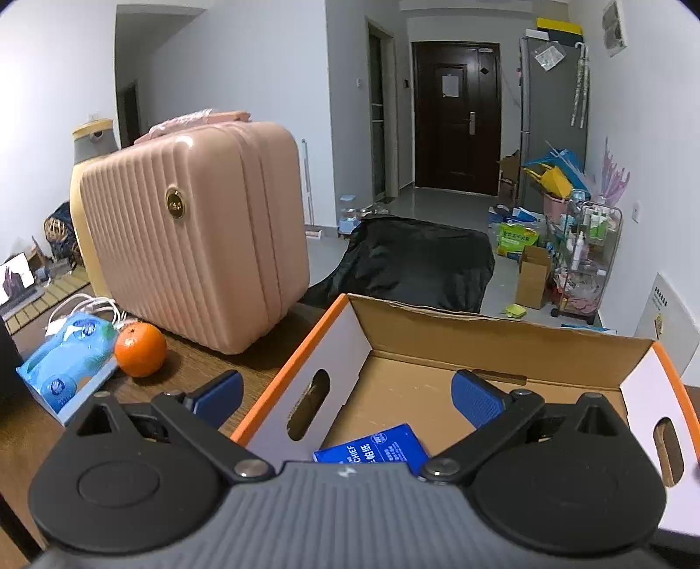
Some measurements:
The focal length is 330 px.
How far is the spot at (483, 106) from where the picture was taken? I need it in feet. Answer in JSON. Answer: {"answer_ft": 11.5}
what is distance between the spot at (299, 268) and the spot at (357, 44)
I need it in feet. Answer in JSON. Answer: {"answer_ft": 9.8}
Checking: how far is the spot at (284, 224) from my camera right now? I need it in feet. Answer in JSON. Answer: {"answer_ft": 1.1}
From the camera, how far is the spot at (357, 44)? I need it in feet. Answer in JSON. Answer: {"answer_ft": 7.7}
